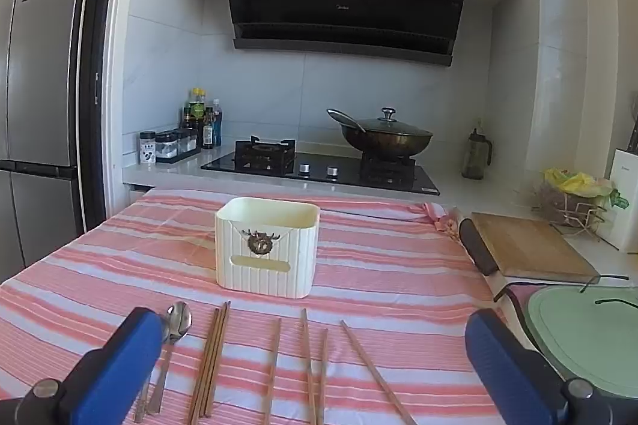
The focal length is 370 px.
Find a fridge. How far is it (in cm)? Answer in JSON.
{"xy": [23, 65], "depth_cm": 100.2}
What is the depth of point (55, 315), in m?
0.442
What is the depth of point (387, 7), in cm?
120.8
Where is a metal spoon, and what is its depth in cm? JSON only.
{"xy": [179, 314], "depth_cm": 47.9}
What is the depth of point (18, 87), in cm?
102.8
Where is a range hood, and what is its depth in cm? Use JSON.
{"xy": [289, 3], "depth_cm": 125.9}
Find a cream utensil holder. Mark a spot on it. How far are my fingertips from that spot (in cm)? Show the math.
Where the fingertips would meet: pixel (315, 301), depth ≈ 12.9 cm
Cream utensil holder: pixel (266, 241), depth ≈ 56.1 cm
Ahead = object depth - fingertip depth = 56.1 - 12.9 = 43.2 cm
Right of the fingertips ≈ -7.1 cm
Down from the fingertips ≈ 2.7 cm
Straight-line distance = sqrt(ahead^2 + right^2 + down^2) = sqrt(43.2^2 + (-7.1)^2 + 2.7^2) = 43.9 cm
